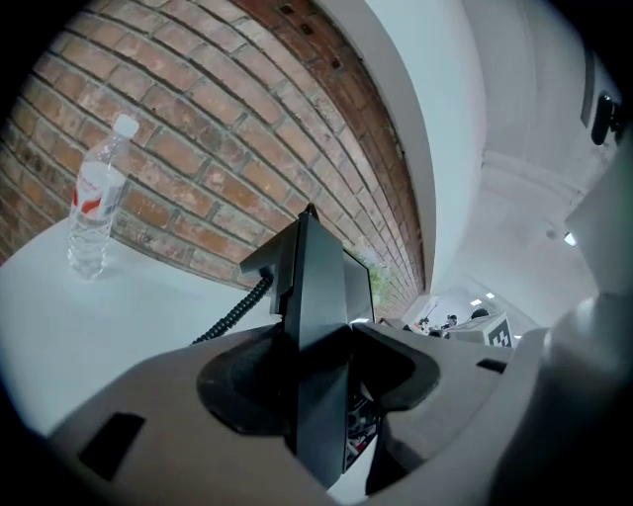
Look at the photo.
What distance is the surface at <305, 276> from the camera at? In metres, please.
Around 0.089 metres.
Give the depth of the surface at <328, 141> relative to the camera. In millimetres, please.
Around 332 millimetres.
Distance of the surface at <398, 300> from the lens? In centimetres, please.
Around 148.3 centimetres.
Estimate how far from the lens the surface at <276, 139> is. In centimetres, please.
Around 27.2 centimetres.
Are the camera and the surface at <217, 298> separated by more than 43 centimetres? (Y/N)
N.
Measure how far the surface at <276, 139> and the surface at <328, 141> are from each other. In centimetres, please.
Around 13.8 centimetres.
